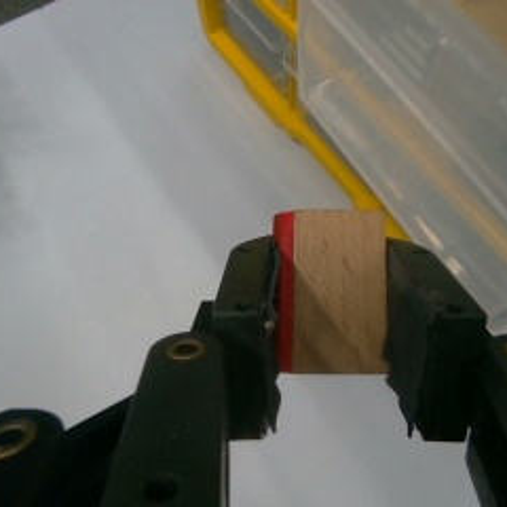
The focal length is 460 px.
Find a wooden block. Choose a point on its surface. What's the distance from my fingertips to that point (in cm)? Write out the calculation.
Where the fingertips would meet: pixel (318, 288), depth: about 11.2 cm
Wooden block: pixel (330, 241), depth: about 9.6 cm
Forward = object depth - fingertip depth = 9.6 - 11.2 = -1.6 cm
Right of the fingertips: about 0.1 cm
Down from the fingertips: about -1.1 cm
Distance = sqrt(forward^2 + right^2 + down^2) = sqrt((-1.6)^2 + 0.1^2 + (-1.1)^2) = 1.9 cm
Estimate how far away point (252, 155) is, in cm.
41.5
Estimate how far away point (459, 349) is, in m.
0.074
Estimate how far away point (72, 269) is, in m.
0.378
